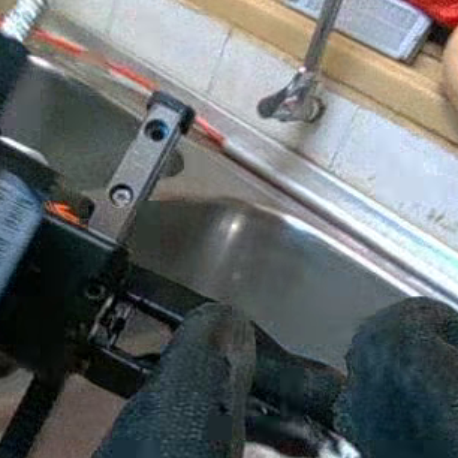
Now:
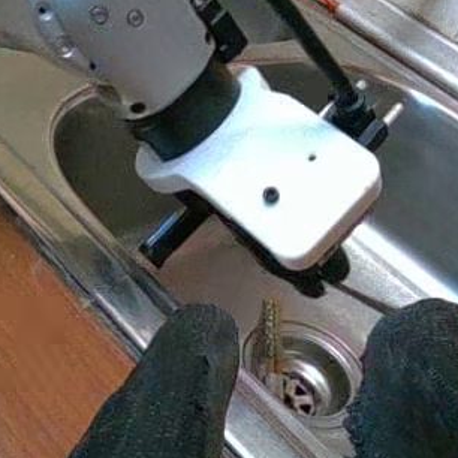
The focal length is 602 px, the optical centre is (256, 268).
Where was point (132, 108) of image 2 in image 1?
moved
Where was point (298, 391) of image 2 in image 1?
out of view
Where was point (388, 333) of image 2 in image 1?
on the gripper
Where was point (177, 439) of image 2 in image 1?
on the gripper
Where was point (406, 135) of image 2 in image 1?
[287, 258]
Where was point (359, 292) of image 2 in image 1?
hidden
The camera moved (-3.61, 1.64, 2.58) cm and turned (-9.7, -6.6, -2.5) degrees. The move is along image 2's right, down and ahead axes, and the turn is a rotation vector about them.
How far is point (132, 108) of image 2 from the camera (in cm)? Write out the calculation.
Same point in image 1: it moved, so can't triangulate
Depth ≈ 21.9 cm
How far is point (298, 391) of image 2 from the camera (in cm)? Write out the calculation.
Same point in image 1: out of view, so can't triangulate
Depth ≈ 47.1 cm
